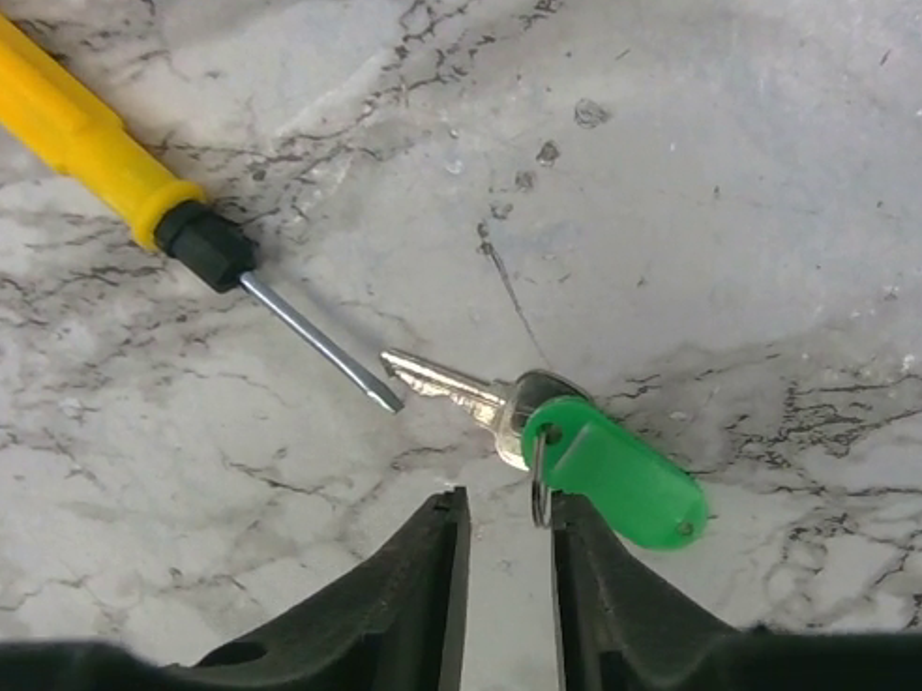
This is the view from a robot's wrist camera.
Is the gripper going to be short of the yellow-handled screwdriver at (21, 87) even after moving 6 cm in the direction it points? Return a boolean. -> True
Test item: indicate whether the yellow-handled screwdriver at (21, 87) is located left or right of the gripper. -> Left
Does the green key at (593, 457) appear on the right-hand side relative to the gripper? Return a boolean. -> True
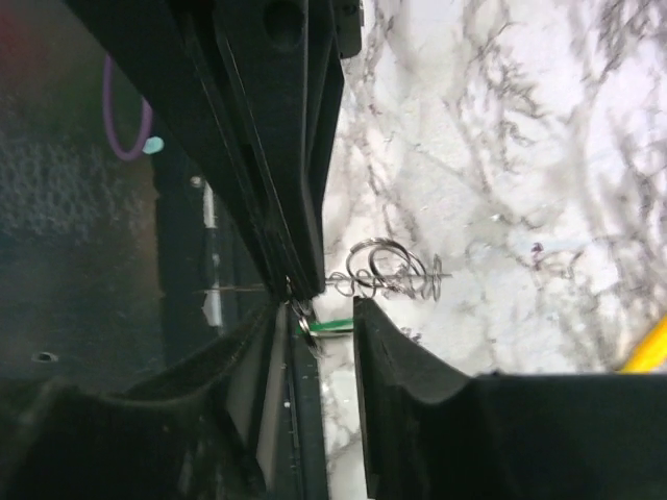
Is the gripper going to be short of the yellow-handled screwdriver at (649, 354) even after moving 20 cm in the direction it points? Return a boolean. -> False
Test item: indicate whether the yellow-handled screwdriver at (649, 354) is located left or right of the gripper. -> Right
